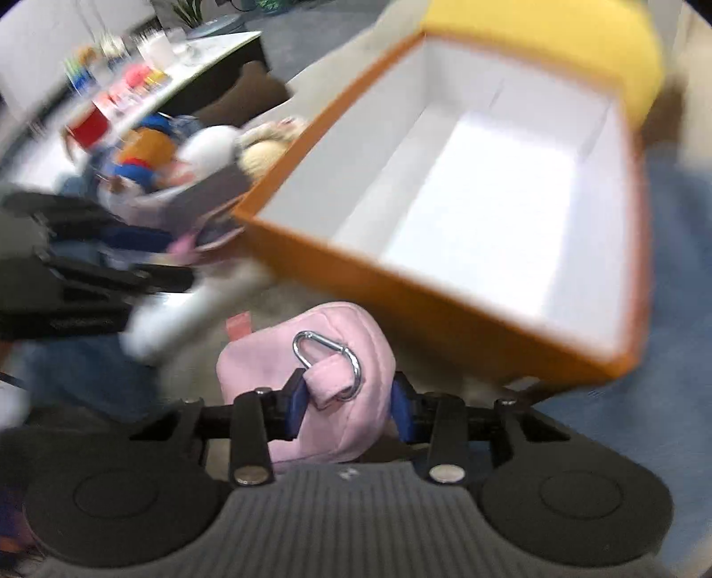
**Quick one: depth of the surface at (107, 114)?**
58.0 cm.

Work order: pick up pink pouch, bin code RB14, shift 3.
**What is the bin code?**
The bin code is RB14.

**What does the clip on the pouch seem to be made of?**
Shiny metal

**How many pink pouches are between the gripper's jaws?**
One

**How far is the silver carabiner at pixel (326, 355) from where the picture was taken?**
14.2 cm.

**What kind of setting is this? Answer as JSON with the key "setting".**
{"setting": "cluttered indoor room"}

**If you measured straight from the surface at (518, 152) to the silver carabiner at pixel (326, 355) with a ruler, what would you get?**
32.5 cm.

**Checking: how far is the surface at (304, 99) from the surface at (107, 114)?**
59.8 cm.

